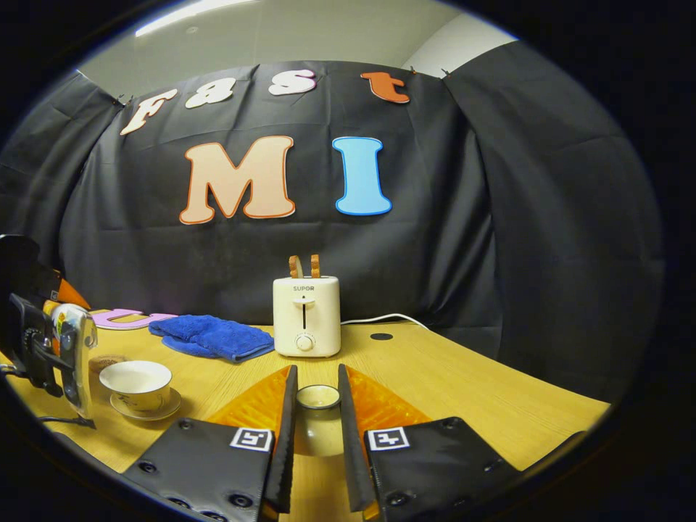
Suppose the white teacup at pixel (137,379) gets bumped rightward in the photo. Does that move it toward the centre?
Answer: yes
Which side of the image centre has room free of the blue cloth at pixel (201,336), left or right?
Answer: right
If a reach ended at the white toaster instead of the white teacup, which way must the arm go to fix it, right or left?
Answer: left
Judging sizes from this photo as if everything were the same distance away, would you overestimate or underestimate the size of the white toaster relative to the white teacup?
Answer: underestimate
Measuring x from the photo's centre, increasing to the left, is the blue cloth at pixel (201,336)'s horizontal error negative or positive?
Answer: positive
